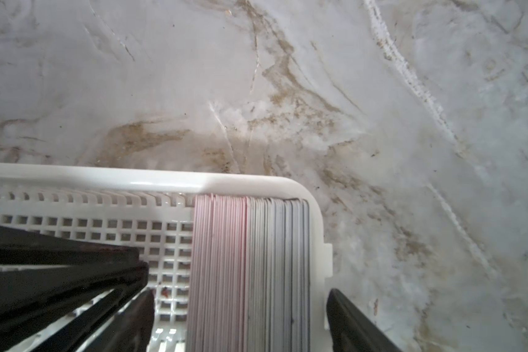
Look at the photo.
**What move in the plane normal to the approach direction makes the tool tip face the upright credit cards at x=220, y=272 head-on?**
0.8 cm to the left / 2.5 cm up

